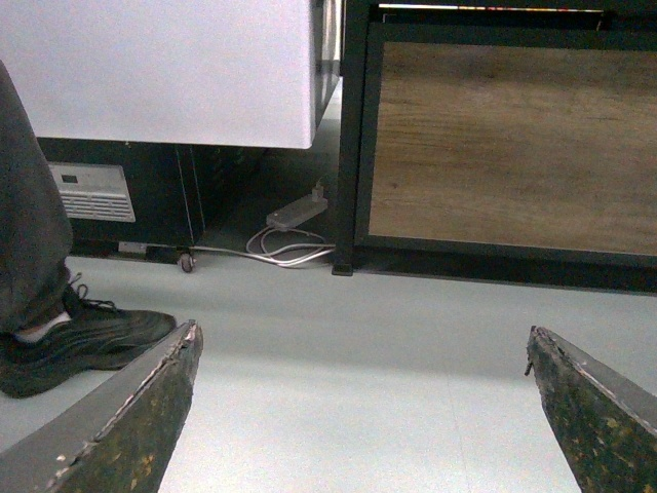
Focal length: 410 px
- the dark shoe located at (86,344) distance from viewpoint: 0.723 m.
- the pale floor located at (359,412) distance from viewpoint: 0.689 m.
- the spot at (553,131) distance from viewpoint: 0.762 m.
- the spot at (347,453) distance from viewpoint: 0.631 m.
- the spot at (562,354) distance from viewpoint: 0.087 m.
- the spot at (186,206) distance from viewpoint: 0.921 m.
